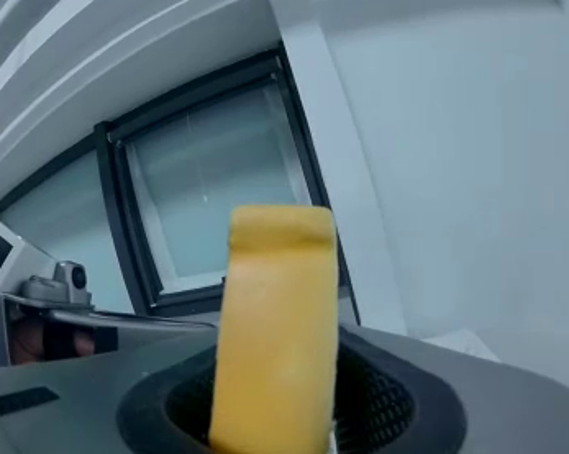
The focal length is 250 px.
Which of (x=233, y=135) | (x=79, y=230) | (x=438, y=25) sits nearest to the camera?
(x=438, y=25)

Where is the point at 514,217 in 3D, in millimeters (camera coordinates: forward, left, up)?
(503, -597, 15)

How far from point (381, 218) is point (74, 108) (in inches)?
48.32

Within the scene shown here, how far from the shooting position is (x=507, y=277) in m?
0.52

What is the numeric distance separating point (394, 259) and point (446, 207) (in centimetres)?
18.7

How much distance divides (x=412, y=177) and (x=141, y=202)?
3.627ft

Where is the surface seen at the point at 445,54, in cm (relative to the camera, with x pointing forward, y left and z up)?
(49.5, -42.7, 45.2)

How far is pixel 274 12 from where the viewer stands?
53.3cm

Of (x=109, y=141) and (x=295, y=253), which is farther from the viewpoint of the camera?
(x=109, y=141)

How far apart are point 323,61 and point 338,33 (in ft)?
0.40

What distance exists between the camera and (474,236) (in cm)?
53.6

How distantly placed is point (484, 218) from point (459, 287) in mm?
189

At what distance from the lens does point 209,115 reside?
0.95m

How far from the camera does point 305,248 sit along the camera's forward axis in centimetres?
7.8

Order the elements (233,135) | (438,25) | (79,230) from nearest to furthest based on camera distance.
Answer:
(438,25), (233,135), (79,230)

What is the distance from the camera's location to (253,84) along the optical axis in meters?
0.86

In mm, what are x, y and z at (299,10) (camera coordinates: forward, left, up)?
(519, -35, 573)

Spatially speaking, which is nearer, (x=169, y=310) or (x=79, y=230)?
(x=169, y=310)

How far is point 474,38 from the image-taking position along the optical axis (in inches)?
18.31

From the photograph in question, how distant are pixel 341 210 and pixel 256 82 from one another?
63.4 centimetres

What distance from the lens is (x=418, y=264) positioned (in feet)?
1.90

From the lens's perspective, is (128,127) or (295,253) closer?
(295,253)

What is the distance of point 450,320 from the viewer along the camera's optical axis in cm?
57.0
